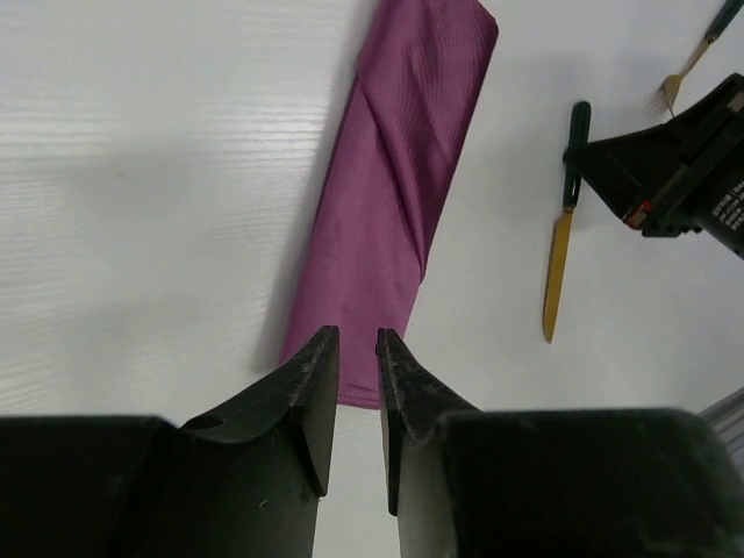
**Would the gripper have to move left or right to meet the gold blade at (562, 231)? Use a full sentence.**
To center on the gold blade, the arm must translate right.

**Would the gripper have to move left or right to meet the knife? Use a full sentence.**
To center on the knife, the arm must translate right.

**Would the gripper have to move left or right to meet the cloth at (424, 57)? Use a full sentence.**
To center on the cloth, the arm must translate right.

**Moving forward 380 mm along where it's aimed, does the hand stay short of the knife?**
No

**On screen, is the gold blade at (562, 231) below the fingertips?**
No.

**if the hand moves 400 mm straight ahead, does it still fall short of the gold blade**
No

